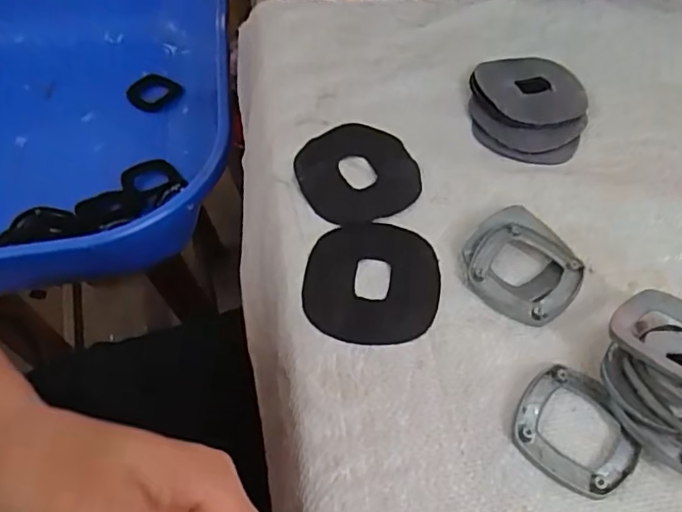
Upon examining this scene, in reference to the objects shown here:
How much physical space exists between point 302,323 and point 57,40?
75.6 cm

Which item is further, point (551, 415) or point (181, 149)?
point (181, 149)

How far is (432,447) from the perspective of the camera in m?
0.27

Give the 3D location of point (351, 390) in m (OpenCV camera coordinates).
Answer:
(0.006, 0.070, 0.294)

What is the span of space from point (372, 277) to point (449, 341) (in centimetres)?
5.9

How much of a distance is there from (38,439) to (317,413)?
0.417 feet

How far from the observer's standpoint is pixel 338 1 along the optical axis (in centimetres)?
49.7

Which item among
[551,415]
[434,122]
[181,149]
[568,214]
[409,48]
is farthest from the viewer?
[181,149]

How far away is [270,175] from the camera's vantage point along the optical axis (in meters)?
0.39

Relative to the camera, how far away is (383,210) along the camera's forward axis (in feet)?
1.18

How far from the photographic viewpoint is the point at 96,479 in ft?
0.60

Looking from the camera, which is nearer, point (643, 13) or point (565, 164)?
point (565, 164)

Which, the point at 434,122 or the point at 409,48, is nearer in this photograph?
the point at 434,122

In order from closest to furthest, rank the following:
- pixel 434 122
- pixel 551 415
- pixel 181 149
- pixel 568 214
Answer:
pixel 551 415
pixel 568 214
pixel 434 122
pixel 181 149

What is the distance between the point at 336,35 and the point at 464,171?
0.17 meters

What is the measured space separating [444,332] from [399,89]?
20.9 centimetres

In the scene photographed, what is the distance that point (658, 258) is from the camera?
337 millimetres

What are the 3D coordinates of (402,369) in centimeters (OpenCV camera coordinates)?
(3.4, 6.1, 29.9)

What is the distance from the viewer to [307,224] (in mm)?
354

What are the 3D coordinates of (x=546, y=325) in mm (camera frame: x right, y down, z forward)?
(117, 40, 310)

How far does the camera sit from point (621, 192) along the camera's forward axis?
14.41 inches

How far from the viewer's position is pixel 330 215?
359mm
